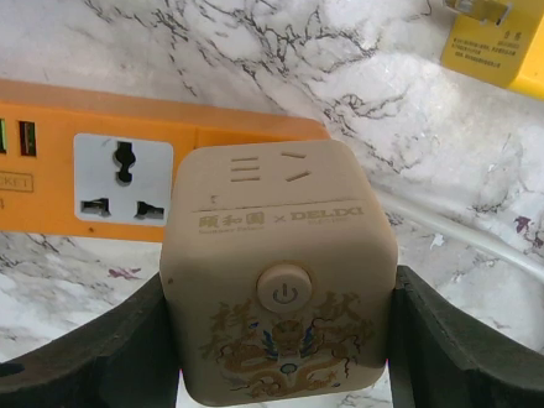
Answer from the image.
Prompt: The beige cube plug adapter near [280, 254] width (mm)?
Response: 55 millimetres

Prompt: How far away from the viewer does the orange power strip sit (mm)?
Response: 166 millimetres

